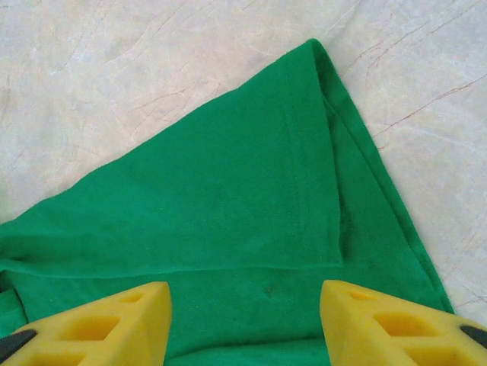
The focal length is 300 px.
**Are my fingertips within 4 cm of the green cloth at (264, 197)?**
No

